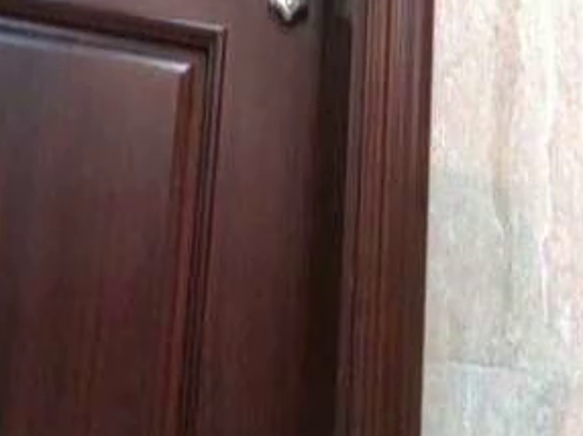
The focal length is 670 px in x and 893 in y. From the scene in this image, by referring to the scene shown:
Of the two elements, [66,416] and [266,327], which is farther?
[266,327]

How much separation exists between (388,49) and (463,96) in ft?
0.290

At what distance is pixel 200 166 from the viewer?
70.3 centimetres

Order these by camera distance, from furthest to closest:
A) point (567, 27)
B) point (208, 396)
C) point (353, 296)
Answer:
point (567, 27)
point (208, 396)
point (353, 296)

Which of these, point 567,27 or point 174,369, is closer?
point 174,369

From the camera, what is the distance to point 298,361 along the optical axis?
69.6cm

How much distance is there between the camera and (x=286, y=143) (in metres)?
0.733

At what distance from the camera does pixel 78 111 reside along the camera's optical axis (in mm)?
675

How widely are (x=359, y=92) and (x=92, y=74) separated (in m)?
0.279

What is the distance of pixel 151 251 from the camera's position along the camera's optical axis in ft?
2.212

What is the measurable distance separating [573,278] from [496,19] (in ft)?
0.681

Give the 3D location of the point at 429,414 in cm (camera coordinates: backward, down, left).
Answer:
(-62.1, 13.5, -12.4)

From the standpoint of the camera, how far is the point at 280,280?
0.707 m

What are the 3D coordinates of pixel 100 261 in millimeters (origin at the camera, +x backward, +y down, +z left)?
(-658, 33, 196)

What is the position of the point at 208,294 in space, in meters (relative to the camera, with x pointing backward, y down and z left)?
(-0.684, 0.060, 0.086)

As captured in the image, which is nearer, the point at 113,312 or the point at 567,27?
the point at 113,312

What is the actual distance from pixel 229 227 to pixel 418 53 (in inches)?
8.93

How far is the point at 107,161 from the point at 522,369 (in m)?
0.436

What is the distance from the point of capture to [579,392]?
2.187 ft

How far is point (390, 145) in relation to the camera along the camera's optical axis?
0.637m

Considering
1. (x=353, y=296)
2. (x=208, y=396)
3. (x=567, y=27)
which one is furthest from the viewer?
(x=567, y=27)

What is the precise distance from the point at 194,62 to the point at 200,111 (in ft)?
0.139

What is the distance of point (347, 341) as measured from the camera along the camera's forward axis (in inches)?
24.20
